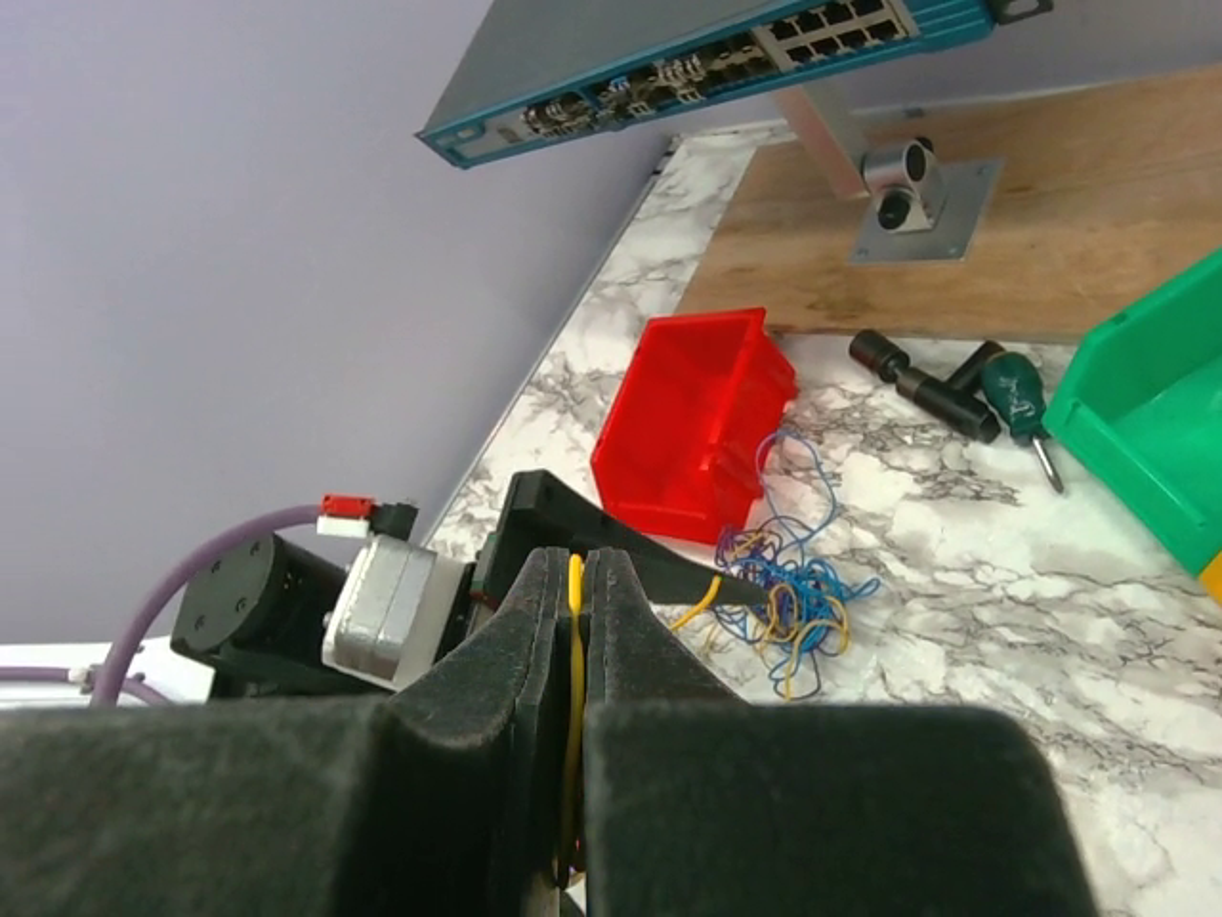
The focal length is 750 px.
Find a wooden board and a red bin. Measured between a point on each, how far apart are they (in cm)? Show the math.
Wooden board: pixel (1104, 205), depth ≈ 50.5 cm
Red bin: pixel (707, 390), depth ≈ 67.6 cm
Gap in the image plane ≈ 27.4 cm
Depth gap = 67.6 - 50.5 = 17.1 cm
Straight-line distance = sqrt(gap in the image plane^2 + depth gap^2) = sqrt(27.4^2 + 17.1^2) = 32.3 cm
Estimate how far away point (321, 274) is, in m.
0.756
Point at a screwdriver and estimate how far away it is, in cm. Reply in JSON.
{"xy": [1012, 381], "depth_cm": 46.8}
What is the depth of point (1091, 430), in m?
0.412
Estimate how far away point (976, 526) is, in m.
0.472
